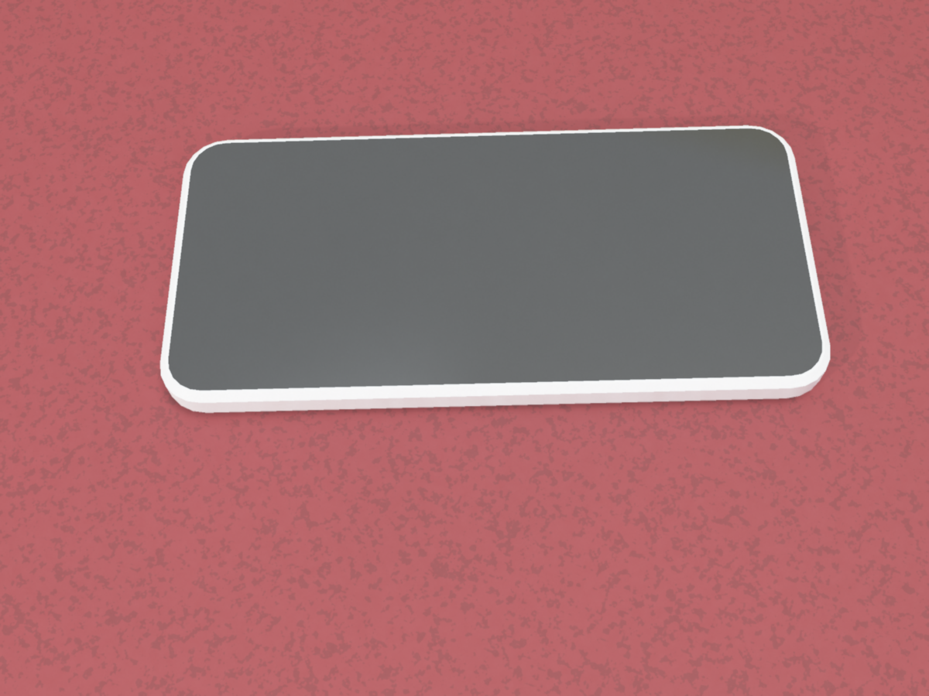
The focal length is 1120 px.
The camera sees the spot at pixel (94,613) at a depth of 22.1 cm.
The image puts the phone at pixel (492,271) at a depth of 24.6 cm.
The distance from the camera to the spot at pixel (340,332) comes out to 23.9 cm.
Between the spot at pixel (601,243) and the spot at pixel (896,670), the one that lies farther from the camera is the spot at pixel (601,243).
In camera coordinates, the spot at pixel (706,363) has a depth of 23.4 cm.
A straight line from the phone at pixel (492,271) to the spot at pixel (601,243) would be 2.5 cm long.
Along the camera's viewing axis, the spot at pixel (277,530) is 22.8 cm out.
The spot at pixel (56,456) appears at a camera distance of 23.7 cm.
